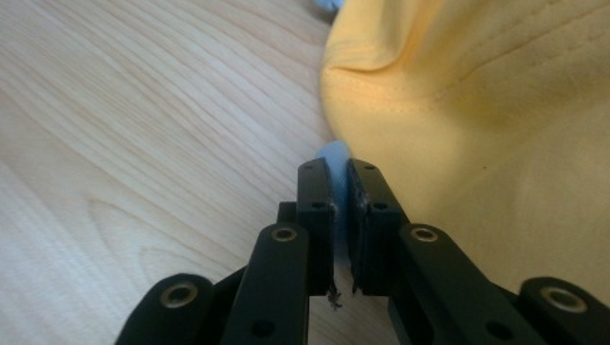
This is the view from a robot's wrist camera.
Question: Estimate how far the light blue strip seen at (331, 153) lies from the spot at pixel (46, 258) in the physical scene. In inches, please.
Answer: 4.4 inches

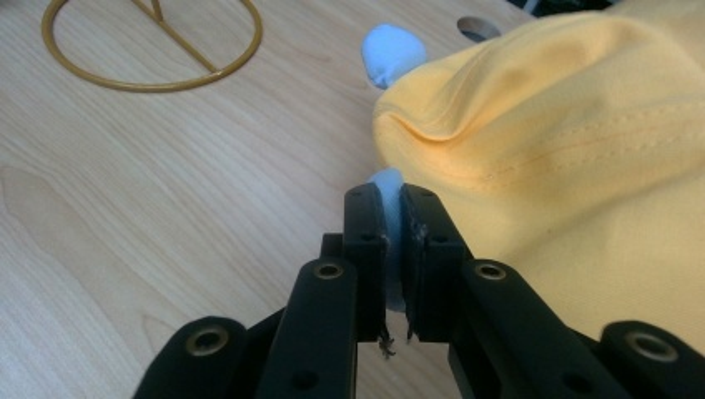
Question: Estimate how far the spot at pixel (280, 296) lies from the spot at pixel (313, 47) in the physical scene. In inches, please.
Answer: 8.7 inches

